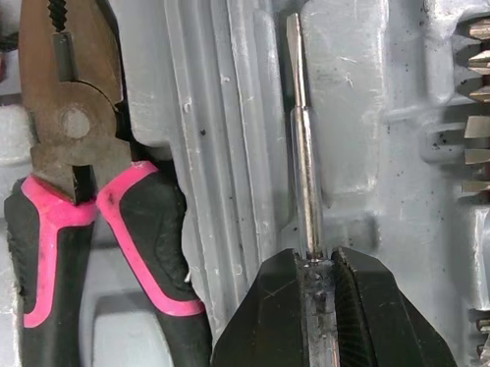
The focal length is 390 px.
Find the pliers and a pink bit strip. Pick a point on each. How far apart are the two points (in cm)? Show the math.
Pliers: pixel (88, 170), depth ≈ 10.1 cm
Pink bit strip: pixel (108, 199), depth ≈ 9.5 cm
Gap in the image plane ≈ 1.1 cm
Depth gap = 10.1 - 9.5 = 0.6 cm
Straight-line distance = √(gap in the image plane² + depth gap²) = √(1.1² + 0.6²) = 1.3 cm
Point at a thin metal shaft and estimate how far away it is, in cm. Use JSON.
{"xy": [306, 182], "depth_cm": 9.7}
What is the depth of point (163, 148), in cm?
10.2
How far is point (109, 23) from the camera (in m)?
0.094
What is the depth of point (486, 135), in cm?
9.7
